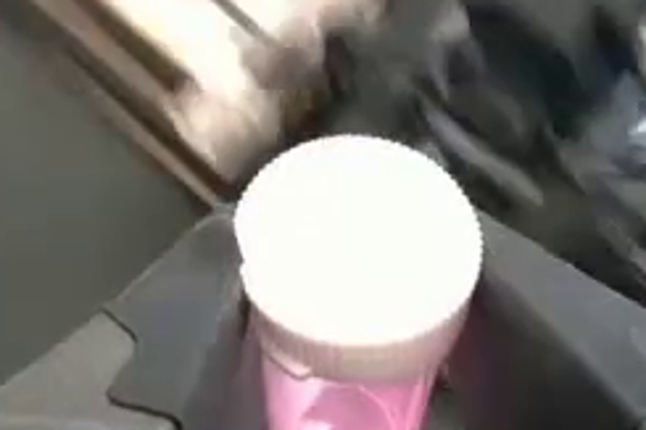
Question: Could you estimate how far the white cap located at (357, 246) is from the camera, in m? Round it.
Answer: 0.09 metres

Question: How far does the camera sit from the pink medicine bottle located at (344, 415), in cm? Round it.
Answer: 9 centimetres

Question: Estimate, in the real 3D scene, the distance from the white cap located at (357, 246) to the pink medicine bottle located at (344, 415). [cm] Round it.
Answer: 2 centimetres

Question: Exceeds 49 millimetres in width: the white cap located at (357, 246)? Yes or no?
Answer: No

